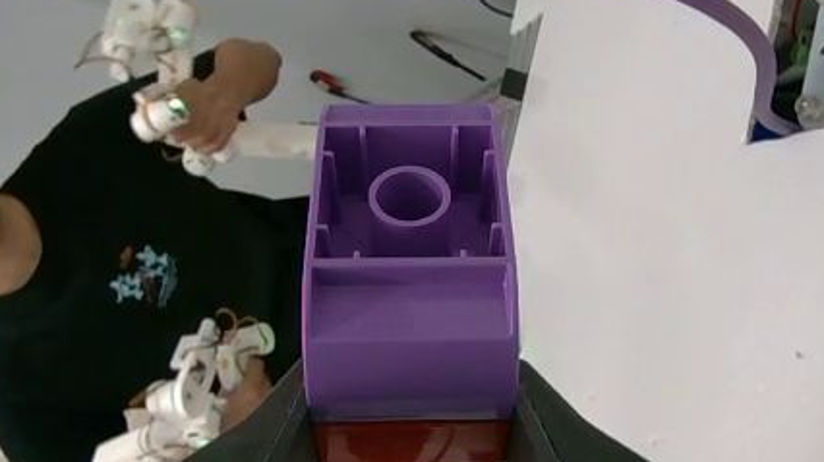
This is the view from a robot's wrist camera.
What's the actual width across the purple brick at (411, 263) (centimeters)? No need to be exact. roughly 3 centimeters
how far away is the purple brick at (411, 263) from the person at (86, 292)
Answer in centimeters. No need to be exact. I get 98 centimeters.
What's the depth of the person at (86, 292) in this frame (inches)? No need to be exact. 39 inches, roughly.
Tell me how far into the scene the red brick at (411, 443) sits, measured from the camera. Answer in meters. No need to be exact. Depth: 0.12 meters.
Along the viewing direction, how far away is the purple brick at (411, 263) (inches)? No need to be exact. Looks like 4 inches.
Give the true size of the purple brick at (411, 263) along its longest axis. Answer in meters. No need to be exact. Best guess, 0.05 meters.
